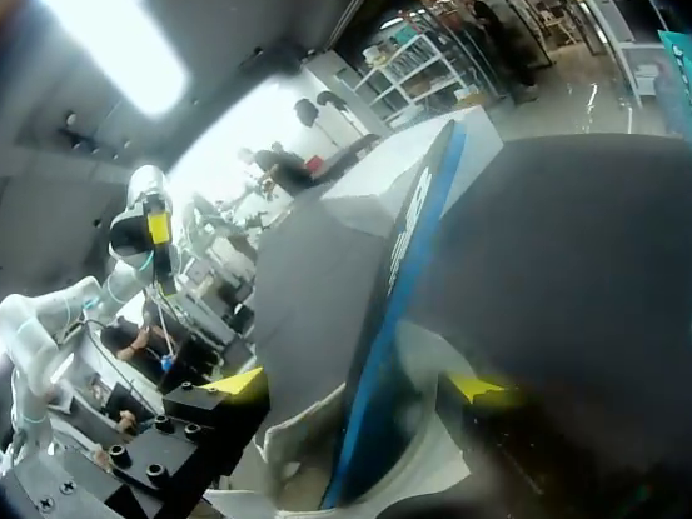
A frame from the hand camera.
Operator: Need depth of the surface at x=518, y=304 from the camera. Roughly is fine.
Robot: I'd estimate 20 centimeters.
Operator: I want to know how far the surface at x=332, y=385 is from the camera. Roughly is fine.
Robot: The surface at x=332, y=385 sits about 30 centimeters away.
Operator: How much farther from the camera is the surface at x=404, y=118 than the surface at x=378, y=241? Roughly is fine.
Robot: 291 centimeters more distance.
